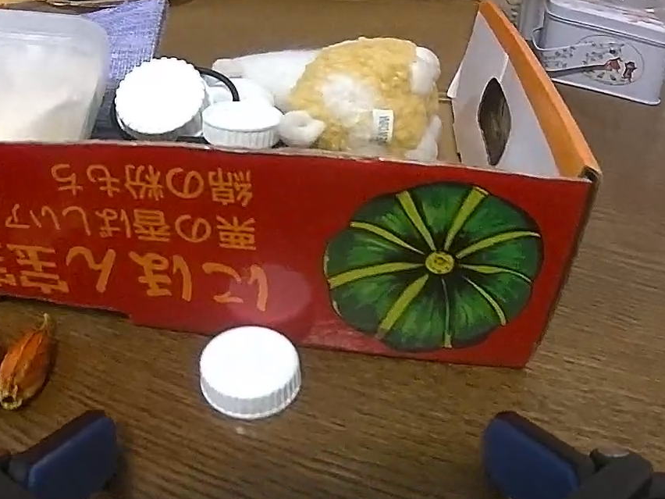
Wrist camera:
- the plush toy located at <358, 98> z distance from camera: 199 mm
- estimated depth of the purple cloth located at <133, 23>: 250 mm
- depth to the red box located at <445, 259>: 151 mm
